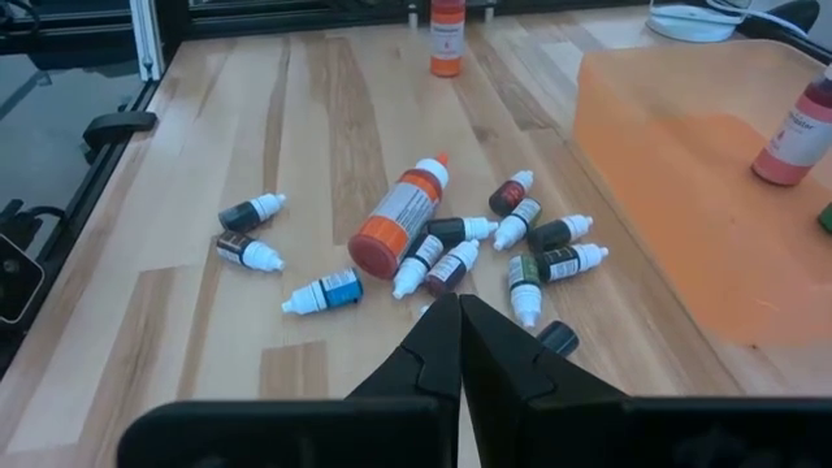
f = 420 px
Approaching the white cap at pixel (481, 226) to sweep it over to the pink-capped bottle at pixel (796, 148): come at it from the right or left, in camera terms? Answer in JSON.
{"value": "left"}

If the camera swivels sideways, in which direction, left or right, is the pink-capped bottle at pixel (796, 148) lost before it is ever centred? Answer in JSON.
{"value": "left"}

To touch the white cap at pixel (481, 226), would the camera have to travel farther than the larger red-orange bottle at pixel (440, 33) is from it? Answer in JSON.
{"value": "no"}

